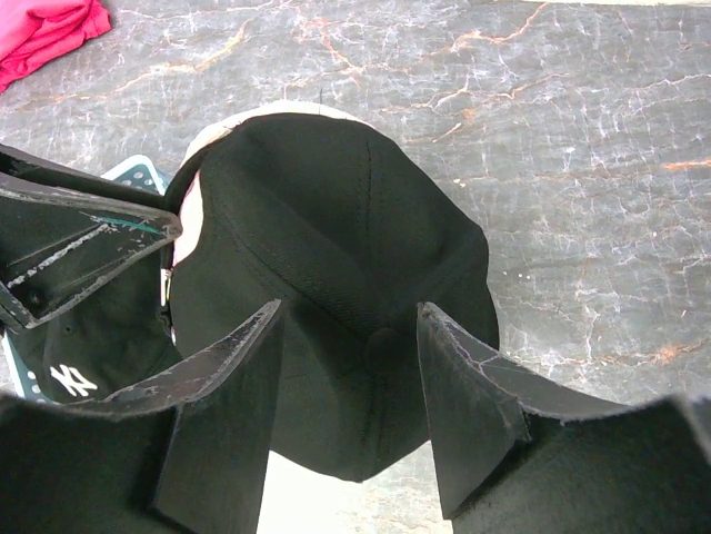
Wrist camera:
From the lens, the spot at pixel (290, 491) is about 0.410 m away.
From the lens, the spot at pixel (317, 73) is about 0.488 m away.
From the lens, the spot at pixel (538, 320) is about 0.392 m away.
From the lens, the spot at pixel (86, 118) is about 0.549 m away.
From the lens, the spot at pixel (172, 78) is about 0.531 m away.
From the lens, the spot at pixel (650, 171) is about 0.395 m away.
